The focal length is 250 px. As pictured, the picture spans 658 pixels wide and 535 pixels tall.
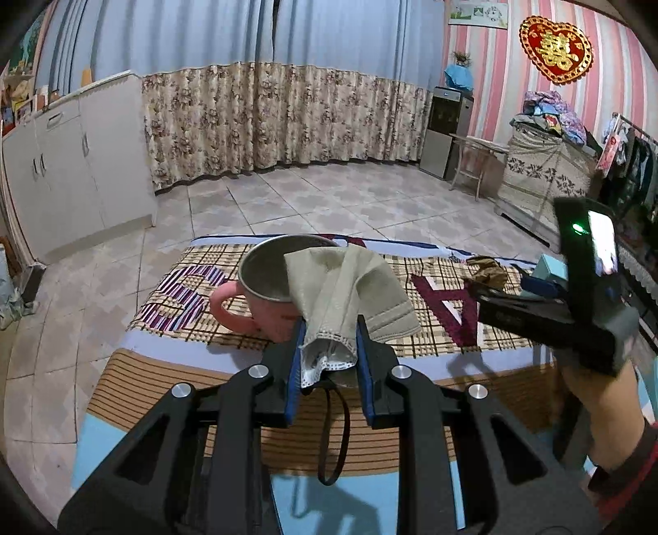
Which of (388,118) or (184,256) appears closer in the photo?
(184,256)

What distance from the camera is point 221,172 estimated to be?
1.870m

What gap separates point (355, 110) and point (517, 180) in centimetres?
161.0

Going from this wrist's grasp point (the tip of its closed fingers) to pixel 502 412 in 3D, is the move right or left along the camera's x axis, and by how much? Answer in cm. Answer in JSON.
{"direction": "right", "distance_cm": 4.8}

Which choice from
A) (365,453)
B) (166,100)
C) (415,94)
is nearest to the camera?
(365,453)

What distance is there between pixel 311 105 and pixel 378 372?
2307 mm

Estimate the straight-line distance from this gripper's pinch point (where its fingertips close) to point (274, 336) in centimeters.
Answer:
6.2

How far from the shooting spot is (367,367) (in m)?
0.079

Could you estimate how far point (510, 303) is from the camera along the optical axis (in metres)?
0.149

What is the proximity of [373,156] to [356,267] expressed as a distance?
2670 mm

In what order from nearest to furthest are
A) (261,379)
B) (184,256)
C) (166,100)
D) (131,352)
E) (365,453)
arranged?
(261,379) → (365,453) → (131,352) → (184,256) → (166,100)

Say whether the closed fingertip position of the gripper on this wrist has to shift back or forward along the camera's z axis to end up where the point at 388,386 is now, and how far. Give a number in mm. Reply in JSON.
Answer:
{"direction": "back", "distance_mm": 60}

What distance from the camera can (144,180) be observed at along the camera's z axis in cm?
114.0

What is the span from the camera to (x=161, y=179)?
5.102 ft

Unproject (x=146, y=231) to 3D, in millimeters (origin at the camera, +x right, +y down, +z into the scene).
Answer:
(-1048, -174, 1183)

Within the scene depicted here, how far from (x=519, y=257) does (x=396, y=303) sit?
5.510ft

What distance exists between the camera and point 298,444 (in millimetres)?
134

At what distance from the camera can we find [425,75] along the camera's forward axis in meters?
2.101

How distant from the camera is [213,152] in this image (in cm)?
173.4

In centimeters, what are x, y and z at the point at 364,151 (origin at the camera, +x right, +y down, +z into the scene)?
(36.5, -114.3, 244.6)

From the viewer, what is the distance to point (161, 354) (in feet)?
0.558

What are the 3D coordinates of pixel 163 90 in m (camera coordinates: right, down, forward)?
(-1.178, -1.224, 1.206)

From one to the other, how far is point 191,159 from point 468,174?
8.084 ft

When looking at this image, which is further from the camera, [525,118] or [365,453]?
[525,118]

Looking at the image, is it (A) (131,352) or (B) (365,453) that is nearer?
(B) (365,453)

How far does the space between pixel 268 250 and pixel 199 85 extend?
76.62 inches

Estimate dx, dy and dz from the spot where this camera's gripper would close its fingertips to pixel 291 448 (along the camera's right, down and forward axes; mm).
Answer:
(-24, 86, 1)
